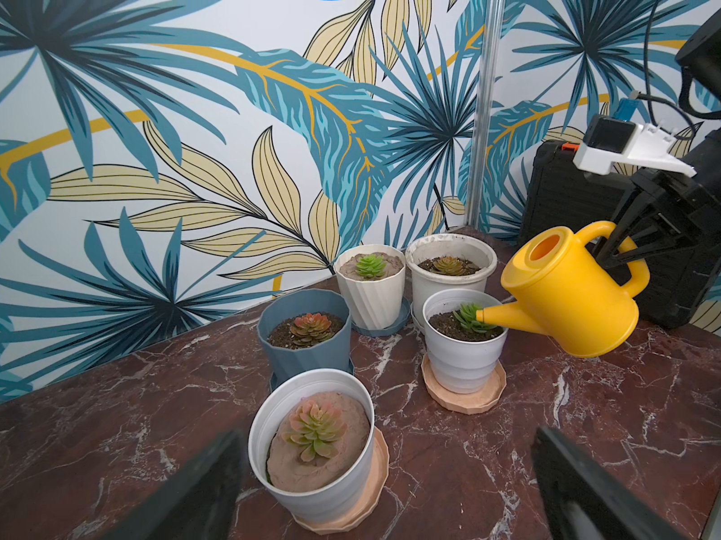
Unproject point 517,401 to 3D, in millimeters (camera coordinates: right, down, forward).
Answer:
(248, 193, 453)

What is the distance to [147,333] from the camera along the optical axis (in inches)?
25.45

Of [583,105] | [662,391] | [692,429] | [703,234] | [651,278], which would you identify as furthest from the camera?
[583,105]

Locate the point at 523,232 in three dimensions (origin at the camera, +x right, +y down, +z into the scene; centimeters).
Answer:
(42.9, -9.2, 75.6)

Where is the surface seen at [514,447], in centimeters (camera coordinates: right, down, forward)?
(21.3, 22.8, 39.9)

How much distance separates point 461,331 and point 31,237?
2.201ft

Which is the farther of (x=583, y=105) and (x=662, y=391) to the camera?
(x=583, y=105)

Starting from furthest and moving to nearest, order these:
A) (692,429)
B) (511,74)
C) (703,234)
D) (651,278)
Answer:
1. (511,74)
2. (651,278)
3. (692,429)
4. (703,234)

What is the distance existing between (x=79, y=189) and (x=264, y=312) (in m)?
0.344

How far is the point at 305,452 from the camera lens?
1.035 ft

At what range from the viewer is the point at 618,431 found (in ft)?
1.306

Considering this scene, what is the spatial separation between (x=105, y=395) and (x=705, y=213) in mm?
808

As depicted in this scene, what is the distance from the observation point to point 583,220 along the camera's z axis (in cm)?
61.7

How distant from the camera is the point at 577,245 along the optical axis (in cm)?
30.8

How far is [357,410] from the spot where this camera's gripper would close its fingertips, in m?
0.288

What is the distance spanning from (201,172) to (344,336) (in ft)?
1.323

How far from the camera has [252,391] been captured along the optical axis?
517 mm

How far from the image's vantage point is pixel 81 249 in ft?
1.788

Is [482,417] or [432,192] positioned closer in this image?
[482,417]

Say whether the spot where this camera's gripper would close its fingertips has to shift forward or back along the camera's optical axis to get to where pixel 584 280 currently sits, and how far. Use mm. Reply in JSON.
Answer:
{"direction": "forward", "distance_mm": 208}

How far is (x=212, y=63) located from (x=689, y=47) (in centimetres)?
63.0

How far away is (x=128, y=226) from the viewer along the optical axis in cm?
56.6

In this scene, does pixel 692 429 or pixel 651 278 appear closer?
pixel 692 429

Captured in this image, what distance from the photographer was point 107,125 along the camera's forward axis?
0.504 meters

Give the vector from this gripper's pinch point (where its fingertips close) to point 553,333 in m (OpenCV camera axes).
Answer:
(0.224, 0.022, 0.250)

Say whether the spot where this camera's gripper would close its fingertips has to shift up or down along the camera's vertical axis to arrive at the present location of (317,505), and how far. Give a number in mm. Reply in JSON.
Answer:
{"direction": "down", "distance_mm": 157}

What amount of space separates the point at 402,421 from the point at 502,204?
2.437 ft
